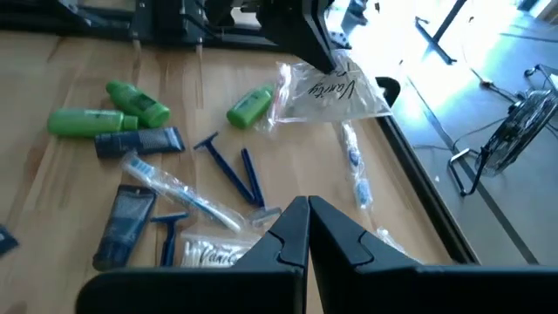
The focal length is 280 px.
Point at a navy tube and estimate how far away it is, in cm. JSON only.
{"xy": [139, 142], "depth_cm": 35.6}
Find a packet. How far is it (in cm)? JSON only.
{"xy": [327, 87], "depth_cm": 25.9}
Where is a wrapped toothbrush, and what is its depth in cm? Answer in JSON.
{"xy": [179, 194], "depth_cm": 33.7}
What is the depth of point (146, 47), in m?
0.505
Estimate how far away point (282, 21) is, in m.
0.266
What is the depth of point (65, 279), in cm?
26.4
